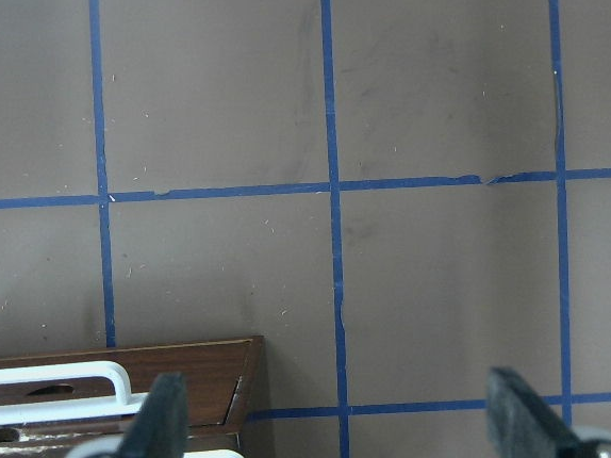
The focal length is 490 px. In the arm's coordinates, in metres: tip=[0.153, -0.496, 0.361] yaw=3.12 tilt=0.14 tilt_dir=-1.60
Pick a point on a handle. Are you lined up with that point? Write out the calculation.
Handle: at (125, 404)
Where the gripper would land: (311, 272)
Error right in the picture ≈ -0.150 m
Error up in the picture ≈ -0.085 m
Picture right, in the arm's axes = (cos(yaw), sin(yaw)) = (cos(3.12), sin(3.12)) = (-1.000, 0.022)
Picture up, in the arm's axes = (-sin(yaw), cos(yaw)) = (-0.022, -1.000)
Move = error right * picture right + error up * picture up = -0.150 * (-1.000, 0.022) + (-0.085) * (-0.022, -1.000) = (0.152, 0.082) m
New position = tip + move = (0.153, -0.496) + (0.152, 0.082) = (0.305, -0.414) m
Distance to move = sqrt(0.152^2 + 0.082^2) = 0.173 m
Lined up (within 0.02 m)? 0.173 >= 0.02, so no
